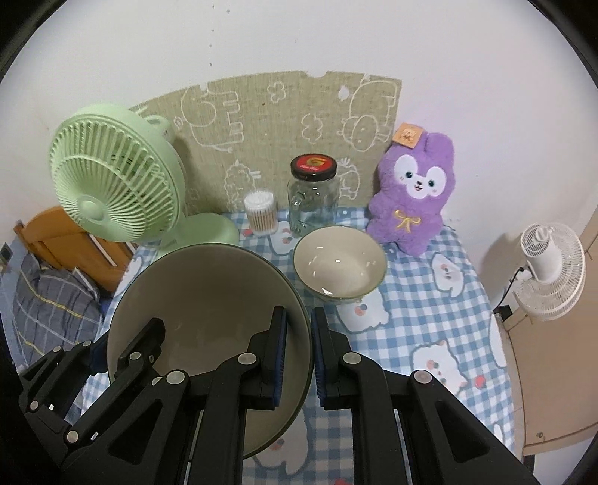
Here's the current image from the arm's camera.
[request] From where this photo was taken, how far away is the smaller bowl at (339, 267), in inches? Number only.
[reply] 13.4
[request] Please report how much more distance separates the camera from the spot at (185, 116) than from the spot at (364, 416). Measure in inches. Number only.
[reply] 10.4
[request] Would you say the spot at (282, 104) is behind the spot at (492, 256), depth-wise, from the camera's view? Return a boolean.
[reply] False
[request] Camera distance of the checked tablecloth at (430, 317), in inches? Number only.
[reply] 11.9
[request] Between the smaller bowl at (339, 267) and the checked tablecloth at (430, 317), how far is it, in inches? Number only.
[reply] 6.5
[request] How far into the scene is the spot at (323, 125), counting from the camera, in inches? Number only.
[reply] 13.3
